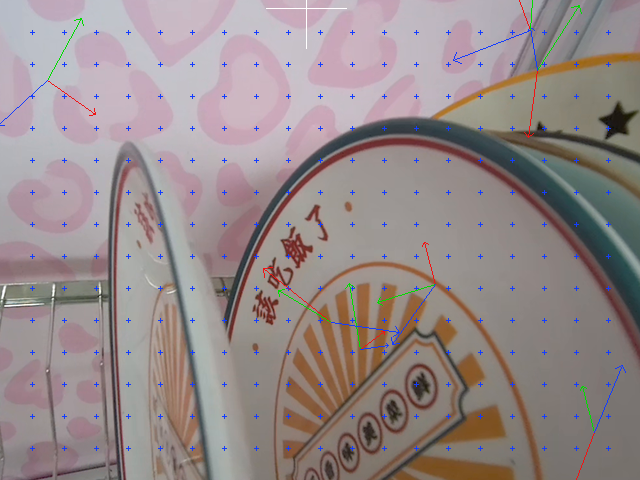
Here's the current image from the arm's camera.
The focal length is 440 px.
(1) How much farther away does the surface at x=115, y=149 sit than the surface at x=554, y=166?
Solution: About 19.6cm.
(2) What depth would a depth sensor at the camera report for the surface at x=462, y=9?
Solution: About 36.3cm.
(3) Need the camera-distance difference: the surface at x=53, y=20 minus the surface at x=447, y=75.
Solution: About -14.2cm.
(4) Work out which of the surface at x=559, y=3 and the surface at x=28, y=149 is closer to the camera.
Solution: The surface at x=28, y=149.
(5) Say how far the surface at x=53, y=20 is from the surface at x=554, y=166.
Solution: About 27.8cm.
